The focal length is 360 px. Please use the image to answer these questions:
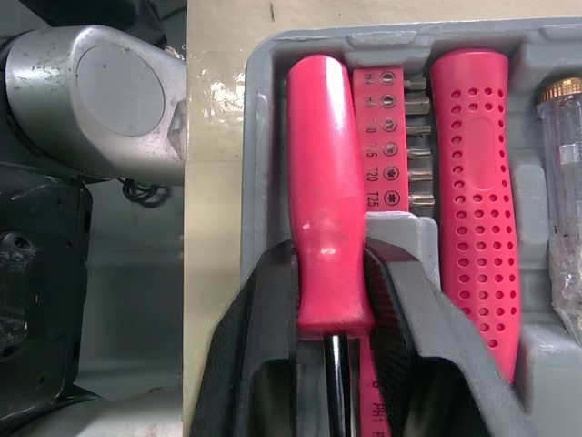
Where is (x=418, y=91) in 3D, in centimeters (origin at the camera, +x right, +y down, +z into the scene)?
(4.3, -4.3, 12.0)

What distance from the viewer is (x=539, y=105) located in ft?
0.380

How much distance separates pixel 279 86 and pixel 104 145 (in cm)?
14.7

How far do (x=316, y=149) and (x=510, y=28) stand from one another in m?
0.075

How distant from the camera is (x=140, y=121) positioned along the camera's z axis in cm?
22.9

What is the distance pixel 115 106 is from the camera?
217 millimetres

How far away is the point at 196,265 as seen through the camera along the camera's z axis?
12.8cm

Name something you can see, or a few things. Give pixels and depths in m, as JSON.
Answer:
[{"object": "perforated pink screwdriver", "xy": [473, 163], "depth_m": 0.110}, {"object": "pink bit holder", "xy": [391, 136], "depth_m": 0.114}]

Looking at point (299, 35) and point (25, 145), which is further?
point (25, 145)

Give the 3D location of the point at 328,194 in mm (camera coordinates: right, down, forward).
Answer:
(9, -6, 93)

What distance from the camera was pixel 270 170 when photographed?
11.4 cm

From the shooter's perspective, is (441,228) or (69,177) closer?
(441,228)

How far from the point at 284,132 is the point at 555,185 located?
90 millimetres

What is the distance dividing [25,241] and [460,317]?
0.192m

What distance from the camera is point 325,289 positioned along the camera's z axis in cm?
8.2

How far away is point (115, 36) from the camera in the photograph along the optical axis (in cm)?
22.4

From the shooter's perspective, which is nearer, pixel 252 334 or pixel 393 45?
pixel 252 334

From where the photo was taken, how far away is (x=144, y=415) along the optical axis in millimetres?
234
